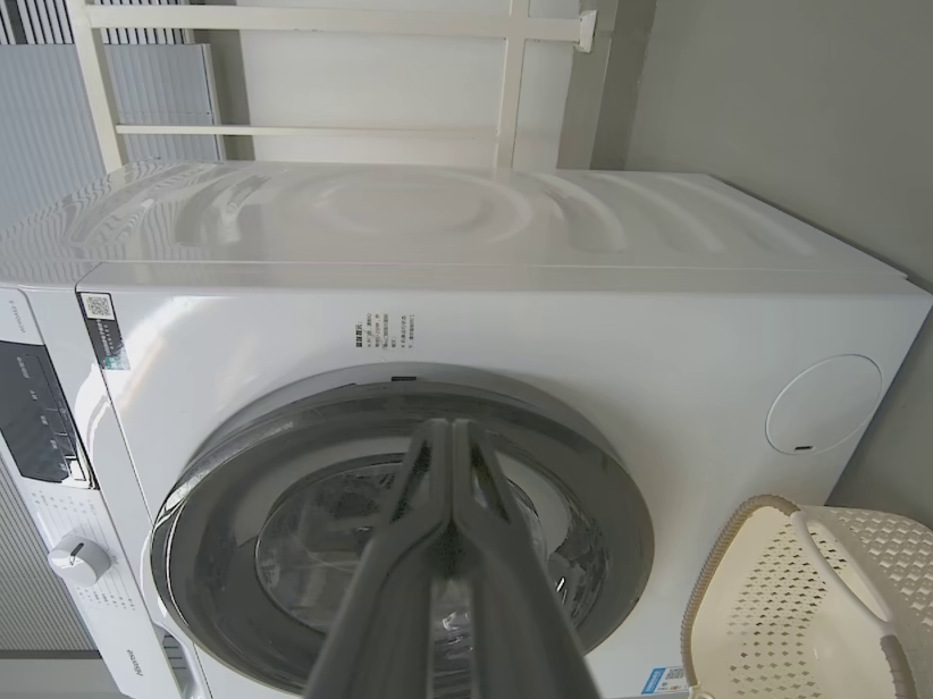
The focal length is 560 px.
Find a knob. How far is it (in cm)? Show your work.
Pixel: (81, 558)
Edge pixels: (60, 541), (98, 580)
Size in pixels = √((98 − 60)² + (580 − 541)²) = 54 px
Real size ≈ 5.1 cm
Distance = focal length × real size ÷ size in pixels = 560 × 5.1 ÷ 54 = 52.9 cm
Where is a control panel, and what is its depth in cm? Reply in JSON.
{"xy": [20, 403], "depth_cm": 44.1}
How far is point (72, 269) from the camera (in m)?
0.42
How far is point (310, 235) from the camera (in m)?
0.48
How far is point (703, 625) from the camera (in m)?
0.59
